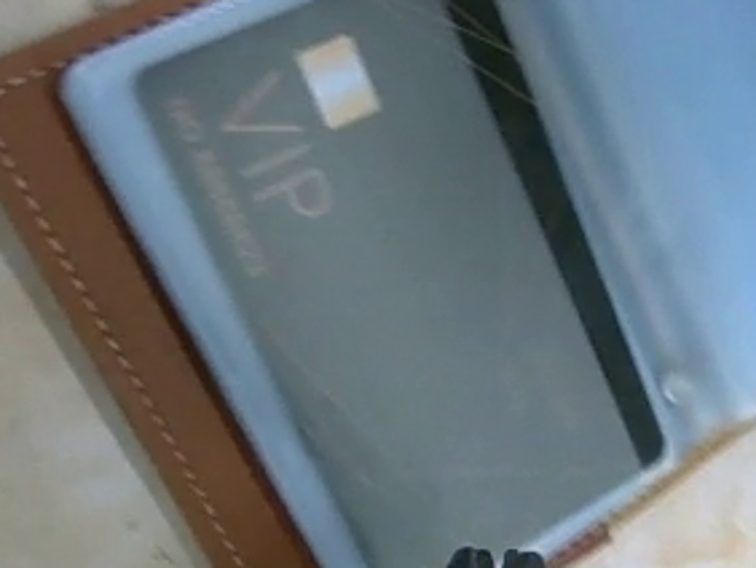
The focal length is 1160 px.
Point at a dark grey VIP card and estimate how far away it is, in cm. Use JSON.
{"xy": [349, 124], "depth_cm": 16.2}
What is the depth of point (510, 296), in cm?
17.5
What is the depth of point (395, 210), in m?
0.166
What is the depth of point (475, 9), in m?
0.168
